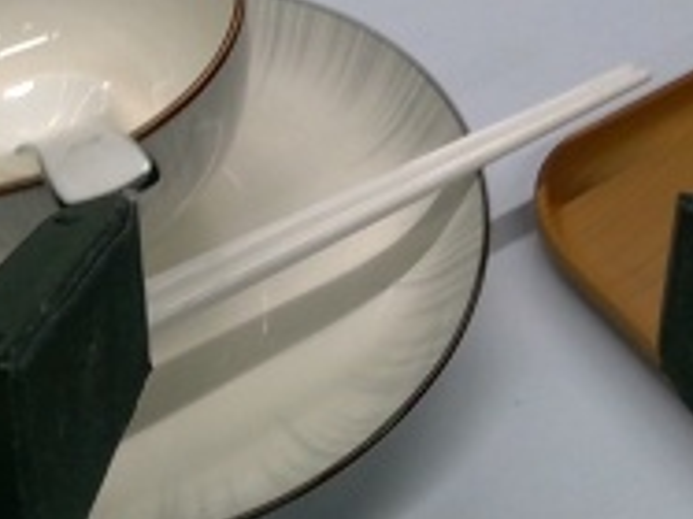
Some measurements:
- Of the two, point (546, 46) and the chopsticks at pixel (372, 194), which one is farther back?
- point (546, 46)
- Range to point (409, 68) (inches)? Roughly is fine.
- about 9 inches
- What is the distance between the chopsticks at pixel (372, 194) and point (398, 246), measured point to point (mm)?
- about 19 millimeters
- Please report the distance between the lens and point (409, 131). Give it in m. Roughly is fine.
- about 0.23 meters
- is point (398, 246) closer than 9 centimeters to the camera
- nope
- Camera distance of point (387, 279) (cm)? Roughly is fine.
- about 21 centimeters
